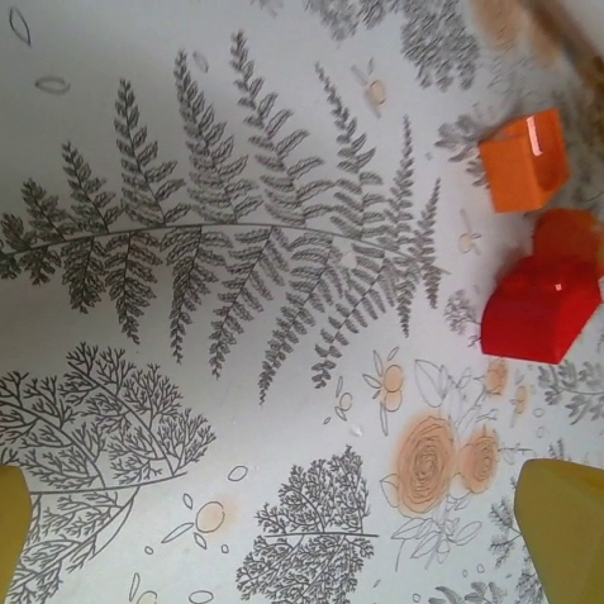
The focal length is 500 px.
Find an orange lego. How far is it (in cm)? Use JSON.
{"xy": [524, 158], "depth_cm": 19.1}
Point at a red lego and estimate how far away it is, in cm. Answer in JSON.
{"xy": [536, 312], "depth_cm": 19.6}
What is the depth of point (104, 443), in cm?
11.8
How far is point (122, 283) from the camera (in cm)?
11.8
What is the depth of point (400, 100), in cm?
17.3
